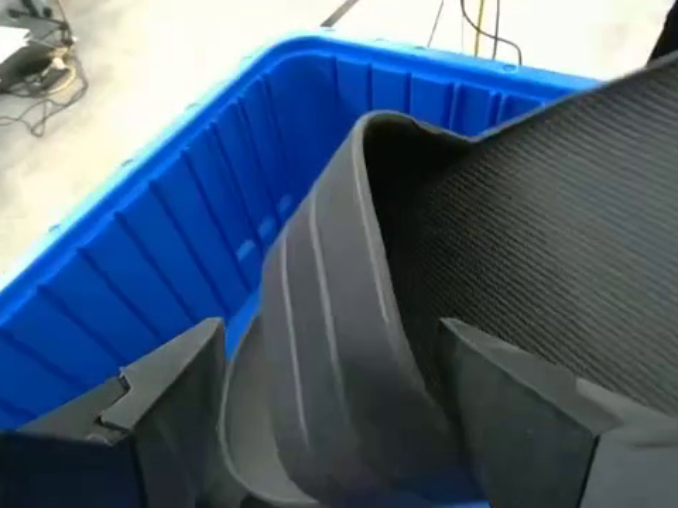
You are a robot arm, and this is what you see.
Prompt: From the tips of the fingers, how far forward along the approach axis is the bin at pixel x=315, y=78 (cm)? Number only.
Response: 30.0

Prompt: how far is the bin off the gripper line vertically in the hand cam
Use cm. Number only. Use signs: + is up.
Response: 6.6

